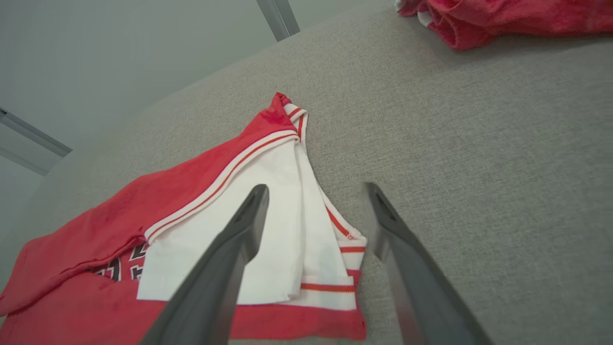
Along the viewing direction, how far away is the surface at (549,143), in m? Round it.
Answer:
approximately 0.14 m
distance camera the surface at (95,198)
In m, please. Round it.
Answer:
approximately 0.32 m
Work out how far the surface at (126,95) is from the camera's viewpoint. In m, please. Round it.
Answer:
approximately 0.77 m
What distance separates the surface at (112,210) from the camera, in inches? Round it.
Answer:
approximately 10 in
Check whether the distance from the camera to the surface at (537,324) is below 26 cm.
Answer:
yep
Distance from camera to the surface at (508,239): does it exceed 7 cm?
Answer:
yep
